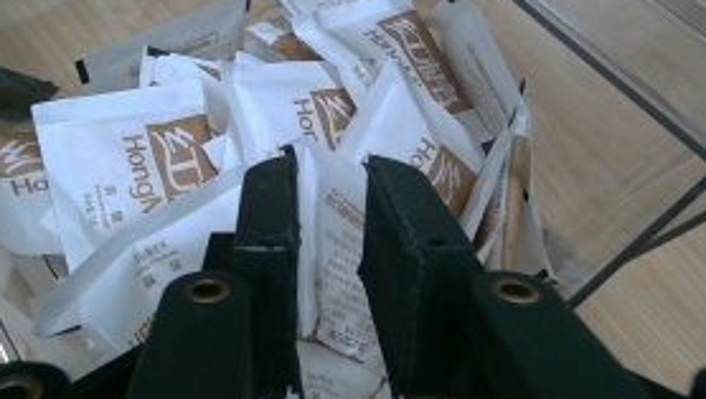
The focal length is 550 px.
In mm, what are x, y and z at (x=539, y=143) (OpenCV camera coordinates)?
(79, -24, 247)

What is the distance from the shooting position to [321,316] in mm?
139

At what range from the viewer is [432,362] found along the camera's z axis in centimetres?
8.2

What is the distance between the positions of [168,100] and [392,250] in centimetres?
10.3

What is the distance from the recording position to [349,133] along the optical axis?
0.531 ft

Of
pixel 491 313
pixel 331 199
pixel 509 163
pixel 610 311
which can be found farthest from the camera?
pixel 610 311

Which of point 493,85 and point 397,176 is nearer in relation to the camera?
point 397,176

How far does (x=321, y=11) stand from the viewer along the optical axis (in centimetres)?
19.0

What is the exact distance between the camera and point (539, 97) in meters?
0.256

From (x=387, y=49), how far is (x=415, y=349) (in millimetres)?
126

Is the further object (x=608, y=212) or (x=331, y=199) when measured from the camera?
(x=608, y=212)

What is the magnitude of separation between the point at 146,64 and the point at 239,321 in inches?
5.35

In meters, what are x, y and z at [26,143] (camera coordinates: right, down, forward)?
(-0.096, -0.016, 0.151)

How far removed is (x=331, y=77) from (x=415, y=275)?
0.372 ft

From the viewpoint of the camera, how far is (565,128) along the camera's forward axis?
9.92 inches

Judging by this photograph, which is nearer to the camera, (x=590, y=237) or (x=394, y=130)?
(x=394, y=130)

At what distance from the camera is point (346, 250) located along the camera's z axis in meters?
0.133

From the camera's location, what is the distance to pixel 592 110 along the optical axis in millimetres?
258

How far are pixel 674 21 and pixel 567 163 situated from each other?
10.6 centimetres

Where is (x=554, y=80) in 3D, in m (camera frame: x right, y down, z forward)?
(0.091, -0.055, 0.262)

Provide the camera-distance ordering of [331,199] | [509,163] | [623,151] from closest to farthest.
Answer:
1. [331,199]
2. [509,163]
3. [623,151]

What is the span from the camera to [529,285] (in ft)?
0.245

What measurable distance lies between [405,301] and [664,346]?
177mm
